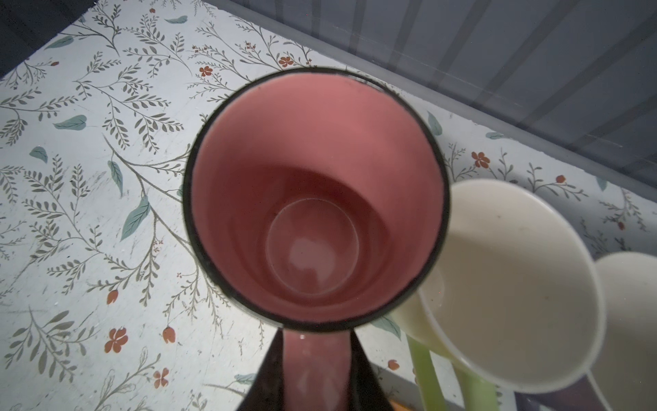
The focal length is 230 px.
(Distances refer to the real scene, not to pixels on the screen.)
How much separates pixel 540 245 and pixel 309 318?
0.124m

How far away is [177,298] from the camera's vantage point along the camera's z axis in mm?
187

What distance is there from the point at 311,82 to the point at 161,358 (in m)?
0.210

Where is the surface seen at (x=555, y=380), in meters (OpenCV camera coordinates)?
(0.090, 0.064, 0.087)

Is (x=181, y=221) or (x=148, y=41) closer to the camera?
(x=181, y=221)

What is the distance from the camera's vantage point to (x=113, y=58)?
26.9cm

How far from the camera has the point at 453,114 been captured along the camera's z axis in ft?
0.833

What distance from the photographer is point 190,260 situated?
0.647 feet

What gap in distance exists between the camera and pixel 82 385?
0.166m

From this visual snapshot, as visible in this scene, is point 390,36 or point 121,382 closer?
point 121,382

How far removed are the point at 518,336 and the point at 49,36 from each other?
0.601 m

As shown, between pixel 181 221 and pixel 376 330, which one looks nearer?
pixel 376 330

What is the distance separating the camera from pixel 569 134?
0.840ft

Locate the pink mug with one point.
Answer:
(249, 170)

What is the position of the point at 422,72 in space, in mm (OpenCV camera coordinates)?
(130, -148, 284)

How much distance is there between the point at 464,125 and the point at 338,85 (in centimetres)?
22.2

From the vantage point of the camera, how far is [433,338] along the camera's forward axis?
3.91 inches

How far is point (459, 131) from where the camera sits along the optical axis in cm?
24.7
